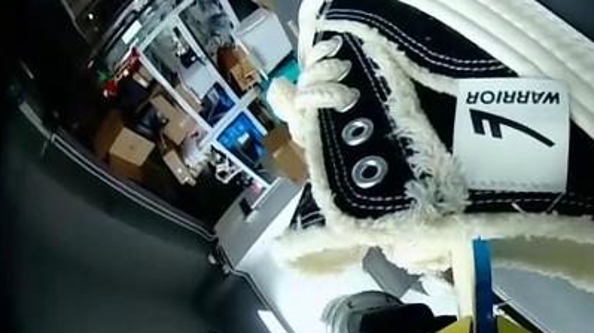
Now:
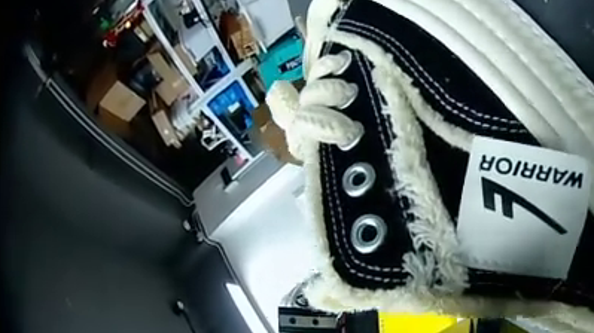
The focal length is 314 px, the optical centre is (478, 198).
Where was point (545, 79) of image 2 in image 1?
[517, 22]
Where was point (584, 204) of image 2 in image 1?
[565, 116]
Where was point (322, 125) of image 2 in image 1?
[320, 93]
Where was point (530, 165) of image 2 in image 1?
[510, 93]
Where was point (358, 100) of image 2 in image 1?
[352, 72]
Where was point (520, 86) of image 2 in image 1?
[494, 31]
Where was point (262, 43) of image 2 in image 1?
[263, 71]
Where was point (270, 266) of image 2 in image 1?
[299, 288]
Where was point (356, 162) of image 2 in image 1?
[354, 119]
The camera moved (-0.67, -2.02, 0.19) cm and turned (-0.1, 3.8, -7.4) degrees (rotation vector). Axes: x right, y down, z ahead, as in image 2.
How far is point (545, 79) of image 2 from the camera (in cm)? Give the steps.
Match in image 1: (517, 22)
Lens distortion: too large to triangulate
Depth ≈ 9.2 cm
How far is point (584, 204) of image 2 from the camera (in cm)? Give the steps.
Match in image 1: (565, 116)
Lens distortion: small
Without the rotation = (565, 116) rotated by (0.1, -3.8, 7.4) degrees = (553, 127)
Disparity in y = 127 - 204 = -77 px
Pixels from centre = 127 - 198 = -71 px
Depth = (focal length · move down - pixels from centre · move ahead) / disparity = (314 · (-2.02) - (-71) · 0.19) / (-77) = (-634.28 - (-13.49)) / (-77) = -620.79 / (-77) = 8.1 cm
